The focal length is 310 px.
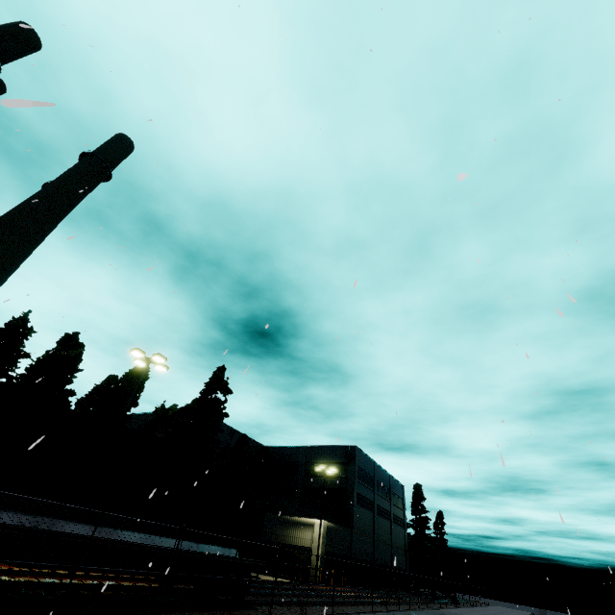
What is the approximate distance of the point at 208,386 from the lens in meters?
27.0

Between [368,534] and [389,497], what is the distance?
1168 centimetres

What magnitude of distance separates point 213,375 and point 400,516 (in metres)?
47.7

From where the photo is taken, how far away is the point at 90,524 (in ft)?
27.2

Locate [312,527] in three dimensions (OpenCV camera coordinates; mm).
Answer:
(564, 23430, 32812)

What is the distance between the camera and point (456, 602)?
3803cm

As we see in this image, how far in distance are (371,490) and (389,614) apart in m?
30.2

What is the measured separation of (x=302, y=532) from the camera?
32969 millimetres

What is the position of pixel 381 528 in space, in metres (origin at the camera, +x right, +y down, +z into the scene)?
(11.20, 33.31, 46.25)

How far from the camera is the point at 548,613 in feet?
262

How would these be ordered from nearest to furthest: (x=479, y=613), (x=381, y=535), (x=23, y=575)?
(x=23, y=575), (x=479, y=613), (x=381, y=535)

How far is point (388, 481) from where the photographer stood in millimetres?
53188

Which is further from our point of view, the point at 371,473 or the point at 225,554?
the point at 371,473

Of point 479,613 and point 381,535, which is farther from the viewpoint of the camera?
point 381,535

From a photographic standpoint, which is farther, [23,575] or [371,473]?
[371,473]

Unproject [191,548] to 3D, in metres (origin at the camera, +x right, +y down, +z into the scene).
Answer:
(-3.92, 8.15, 10.41)

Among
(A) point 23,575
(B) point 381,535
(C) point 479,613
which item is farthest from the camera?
(B) point 381,535

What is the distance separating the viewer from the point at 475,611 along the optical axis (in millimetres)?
31484

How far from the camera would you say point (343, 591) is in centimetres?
2561

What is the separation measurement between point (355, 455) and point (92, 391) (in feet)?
118

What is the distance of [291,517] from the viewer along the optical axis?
113 ft

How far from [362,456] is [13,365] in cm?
4456

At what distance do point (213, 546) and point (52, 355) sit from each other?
29554 mm
